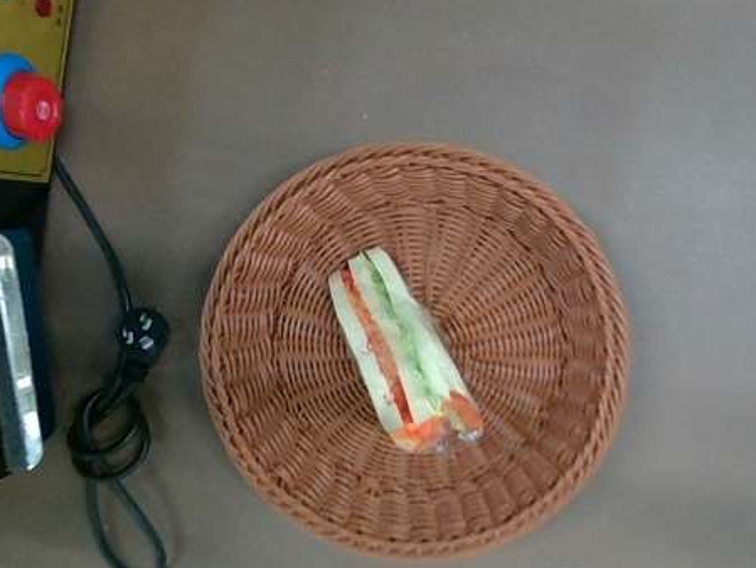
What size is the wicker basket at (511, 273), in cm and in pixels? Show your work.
True size: about 29.3 cm
Edges: (202, 351), (627, 351)
Size in pixels = 627 - 202 = 425 px
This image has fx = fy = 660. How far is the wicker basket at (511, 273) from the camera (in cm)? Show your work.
Distance from the camera = focal length * true size / size in pixels = 660 * 29.3 / 425 = 45.5 cm
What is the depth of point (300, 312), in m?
0.487
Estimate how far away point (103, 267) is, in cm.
49.2
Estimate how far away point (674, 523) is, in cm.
51.9
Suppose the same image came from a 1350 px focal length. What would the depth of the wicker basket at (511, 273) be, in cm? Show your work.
Distance from the camera = focal length * true size / size in pixels = 1350 * 29.3 / 425 = 93.1 cm
